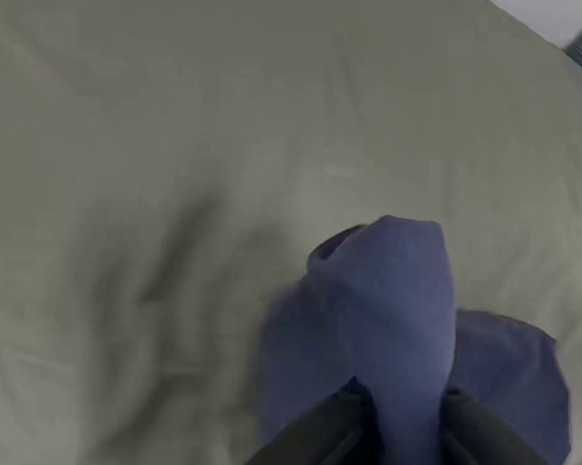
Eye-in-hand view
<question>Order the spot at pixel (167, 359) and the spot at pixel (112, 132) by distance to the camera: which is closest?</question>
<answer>It looks like the spot at pixel (167, 359) is nearer.</answer>
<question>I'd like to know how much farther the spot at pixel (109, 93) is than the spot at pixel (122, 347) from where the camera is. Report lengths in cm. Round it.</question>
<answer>That's about 8cm.</answer>
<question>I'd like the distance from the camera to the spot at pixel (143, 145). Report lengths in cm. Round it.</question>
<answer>29cm.</answer>
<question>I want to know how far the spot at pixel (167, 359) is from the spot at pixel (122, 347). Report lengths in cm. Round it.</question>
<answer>About 3cm.</answer>
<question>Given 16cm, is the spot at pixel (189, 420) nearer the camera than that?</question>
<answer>Nope</answer>
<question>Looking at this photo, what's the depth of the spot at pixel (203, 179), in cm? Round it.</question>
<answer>Looks like 29cm.</answer>
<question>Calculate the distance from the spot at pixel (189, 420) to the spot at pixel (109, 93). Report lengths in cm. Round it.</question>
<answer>~27cm</answer>
